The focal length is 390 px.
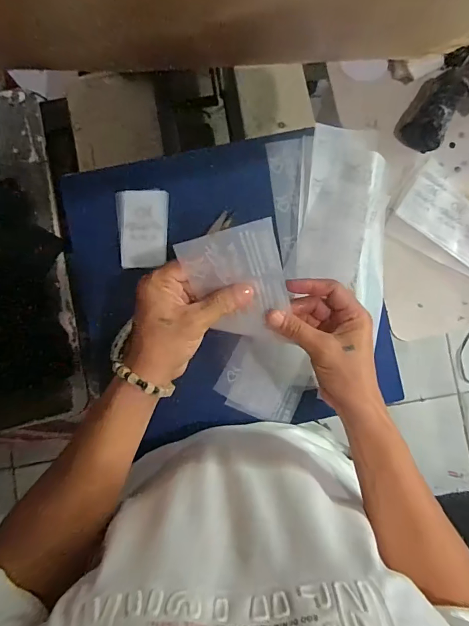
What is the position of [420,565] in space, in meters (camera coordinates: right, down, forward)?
(0.171, 0.230, 0.337)

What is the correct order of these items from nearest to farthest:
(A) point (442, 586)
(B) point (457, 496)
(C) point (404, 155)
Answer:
(A) point (442, 586)
(C) point (404, 155)
(B) point (457, 496)

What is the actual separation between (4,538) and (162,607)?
20.7 cm

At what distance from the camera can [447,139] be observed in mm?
636

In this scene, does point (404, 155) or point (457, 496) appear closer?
point (404, 155)

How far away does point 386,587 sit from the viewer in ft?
0.77

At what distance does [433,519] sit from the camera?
343 millimetres

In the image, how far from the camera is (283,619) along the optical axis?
0.725 ft

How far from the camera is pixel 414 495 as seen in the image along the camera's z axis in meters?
0.34

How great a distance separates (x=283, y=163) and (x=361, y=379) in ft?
1.02

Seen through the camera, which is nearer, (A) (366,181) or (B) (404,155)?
(A) (366,181)

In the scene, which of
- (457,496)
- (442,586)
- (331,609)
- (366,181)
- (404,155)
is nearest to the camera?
(331,609)

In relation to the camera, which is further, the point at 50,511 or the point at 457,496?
the point at 457,496

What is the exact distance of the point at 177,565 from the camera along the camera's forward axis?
0.847 ft

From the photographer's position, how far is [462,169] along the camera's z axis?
2.080ft

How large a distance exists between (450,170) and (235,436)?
56.5 cm

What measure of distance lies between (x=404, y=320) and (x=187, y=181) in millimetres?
409

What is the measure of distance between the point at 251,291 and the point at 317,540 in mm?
210

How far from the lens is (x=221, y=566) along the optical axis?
260mm

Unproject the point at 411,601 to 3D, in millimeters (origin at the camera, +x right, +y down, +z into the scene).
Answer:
(111, 180, 232)

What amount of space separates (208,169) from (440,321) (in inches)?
17.26

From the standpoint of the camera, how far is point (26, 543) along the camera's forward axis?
340 millimetres

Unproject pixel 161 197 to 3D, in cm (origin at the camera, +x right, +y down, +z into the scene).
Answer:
(-9.1, -15.0, 50.9)
